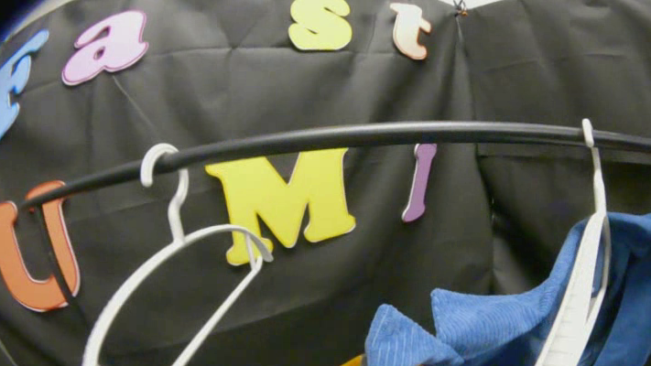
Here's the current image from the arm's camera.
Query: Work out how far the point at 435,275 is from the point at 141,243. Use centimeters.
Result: 86.2 centimetres.
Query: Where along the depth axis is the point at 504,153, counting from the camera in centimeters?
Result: 84.9 centimetres.
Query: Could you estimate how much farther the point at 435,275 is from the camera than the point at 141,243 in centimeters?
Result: 37.1 centimetres.
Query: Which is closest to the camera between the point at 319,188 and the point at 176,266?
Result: The point at 176,266.
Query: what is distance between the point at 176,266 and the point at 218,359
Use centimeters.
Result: 28.5 centimetres.
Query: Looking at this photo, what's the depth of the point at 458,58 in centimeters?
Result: 90.5 centimetres.
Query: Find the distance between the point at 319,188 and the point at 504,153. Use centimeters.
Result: 64.9 centimetres.
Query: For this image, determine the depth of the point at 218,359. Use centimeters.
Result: 55.6 centimetres.
